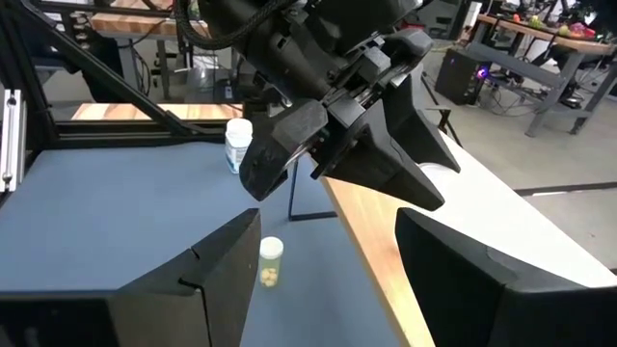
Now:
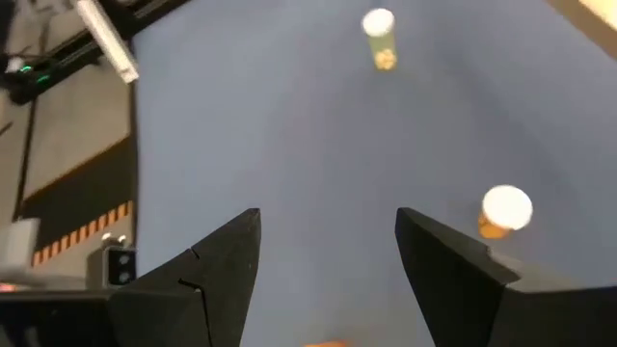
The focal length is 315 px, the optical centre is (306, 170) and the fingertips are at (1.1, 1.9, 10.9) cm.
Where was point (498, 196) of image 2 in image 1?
out of view
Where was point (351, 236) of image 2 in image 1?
out of view
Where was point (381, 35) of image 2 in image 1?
[270, 258]
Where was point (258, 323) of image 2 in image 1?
out of view
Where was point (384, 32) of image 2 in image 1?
[273, 256]
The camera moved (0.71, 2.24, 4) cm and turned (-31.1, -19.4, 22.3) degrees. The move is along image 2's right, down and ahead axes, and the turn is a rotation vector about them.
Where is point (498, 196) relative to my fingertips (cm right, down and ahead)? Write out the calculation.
Match in image 1: out of view, so can't triangulate
Depth ≈ 19.3 cm
Right of the camera = (x - centre x) · depth / focal length = (498 - 306) · 19.3 / 315 = 11.8 cm
Down from the camera = (y - centre y) · depth / focal length = (196 - 170) · 19.3 / 315 = 1.6 cm
From the fingertips = (right, down, depth) - fingertips = (11.8, 1.6, 19.3) - (1.1, 1.9, 10.9) = (10.7, -0.3, 8.4) cm
Between the fingers? no
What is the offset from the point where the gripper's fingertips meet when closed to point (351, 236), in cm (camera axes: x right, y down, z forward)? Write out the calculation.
Match in image 1: out of view, so can't triangulate
Depth ≈ 27.7 cm
Right of the camera = (x - centre x) · depth / focal length = (351 - 306) · 27.7 / 315 = 4.0 cm
Down from the camera = (y - centre y) · depth / focal length = (236 - 170) · 27.7 / 315 = 5.8 cm
From the fingertips = (right, down, depth) - fingertips = (4.0, 5.8, 27.7) - (1.1, 1.9, 10.9) = (2.9, 3.9, 16.8) cm
Between the fingers? no
